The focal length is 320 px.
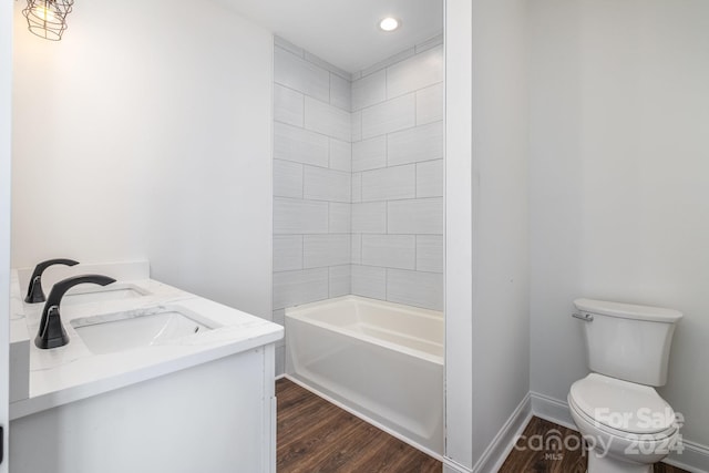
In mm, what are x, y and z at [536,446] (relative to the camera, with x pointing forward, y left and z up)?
(1754, -1014, -1171)

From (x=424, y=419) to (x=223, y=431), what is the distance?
1.27 m

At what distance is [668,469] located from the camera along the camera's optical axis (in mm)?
1598

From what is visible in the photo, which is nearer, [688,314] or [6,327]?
[6,327]

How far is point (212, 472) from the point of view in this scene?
2.56ft

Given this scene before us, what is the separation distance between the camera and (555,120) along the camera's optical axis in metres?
2.01

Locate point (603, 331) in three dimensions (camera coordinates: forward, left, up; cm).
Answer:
(168, -133, -51)

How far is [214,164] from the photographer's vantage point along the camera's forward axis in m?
2.10

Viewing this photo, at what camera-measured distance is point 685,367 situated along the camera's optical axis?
5.31ft

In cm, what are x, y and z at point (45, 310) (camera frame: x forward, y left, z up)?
(76, 74, -18)

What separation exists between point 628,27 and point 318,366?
111 inches

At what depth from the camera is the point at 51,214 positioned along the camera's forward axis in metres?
1.50

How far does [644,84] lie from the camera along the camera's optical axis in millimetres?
1707

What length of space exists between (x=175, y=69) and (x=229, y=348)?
1.89 m

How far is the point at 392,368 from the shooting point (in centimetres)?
186

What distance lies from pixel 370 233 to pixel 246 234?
1.15 m

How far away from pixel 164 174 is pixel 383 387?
183 cm

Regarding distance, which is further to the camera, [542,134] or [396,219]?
[396,219]

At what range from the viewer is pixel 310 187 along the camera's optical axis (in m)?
2.74

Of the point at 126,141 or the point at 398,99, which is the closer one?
the point at 126,141

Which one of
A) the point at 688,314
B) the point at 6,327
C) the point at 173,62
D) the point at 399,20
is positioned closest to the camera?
the point at 6,327

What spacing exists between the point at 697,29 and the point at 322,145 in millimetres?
2366

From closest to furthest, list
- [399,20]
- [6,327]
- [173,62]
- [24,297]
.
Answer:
[6,327]
[24,297]
[173,62]
[399,20]
